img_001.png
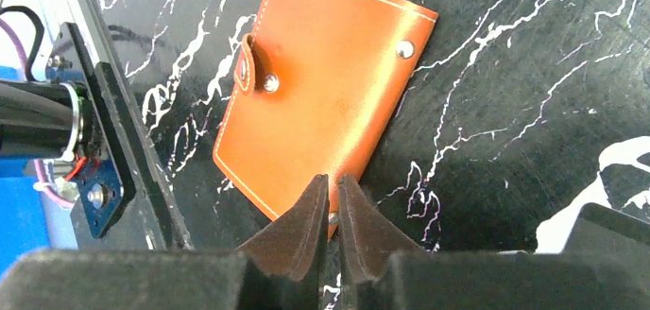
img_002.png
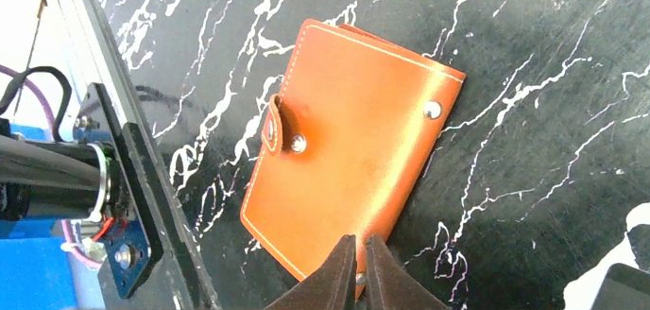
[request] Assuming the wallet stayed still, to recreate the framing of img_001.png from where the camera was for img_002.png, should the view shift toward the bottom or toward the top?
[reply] toward the bottom
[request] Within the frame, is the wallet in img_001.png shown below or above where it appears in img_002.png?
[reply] above
